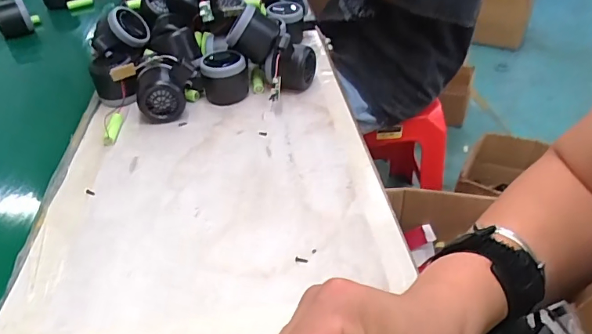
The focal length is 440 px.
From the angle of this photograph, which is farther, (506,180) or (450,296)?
(506,180)

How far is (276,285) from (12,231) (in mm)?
2462

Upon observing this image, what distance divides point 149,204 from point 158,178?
4.3cm

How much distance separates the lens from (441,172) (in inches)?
46.92

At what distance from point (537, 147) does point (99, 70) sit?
1.230 m

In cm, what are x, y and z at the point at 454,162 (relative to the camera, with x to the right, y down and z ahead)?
(59.9, -1.6, 164.9)

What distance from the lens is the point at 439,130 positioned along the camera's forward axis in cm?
110.4

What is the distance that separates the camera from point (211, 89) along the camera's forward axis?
1.940 ft

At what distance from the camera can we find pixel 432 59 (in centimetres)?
93.5

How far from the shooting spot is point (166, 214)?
1.417ft

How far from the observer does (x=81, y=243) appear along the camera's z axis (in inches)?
16.11

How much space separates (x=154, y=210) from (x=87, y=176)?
99 mm

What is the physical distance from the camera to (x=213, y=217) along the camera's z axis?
16.61 inches

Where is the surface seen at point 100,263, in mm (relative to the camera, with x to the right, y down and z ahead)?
(-174, 86, 389)

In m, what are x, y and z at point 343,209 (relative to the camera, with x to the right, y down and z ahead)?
(0.046, 0.041, 0.424)

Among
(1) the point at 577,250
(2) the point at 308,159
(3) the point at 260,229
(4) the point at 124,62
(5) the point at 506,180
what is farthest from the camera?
(5) the point at 506,180

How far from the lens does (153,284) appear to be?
36.8 centimetres

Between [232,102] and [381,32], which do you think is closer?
[232,102]

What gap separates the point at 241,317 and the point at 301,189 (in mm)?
151

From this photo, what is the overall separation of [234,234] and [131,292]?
100mm

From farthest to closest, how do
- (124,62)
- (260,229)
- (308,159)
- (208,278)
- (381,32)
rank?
(381,32) > (124,62) > (308,159) > (260,229) > (208,278)

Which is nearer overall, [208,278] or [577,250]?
[577,250]

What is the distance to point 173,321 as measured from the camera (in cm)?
33.9
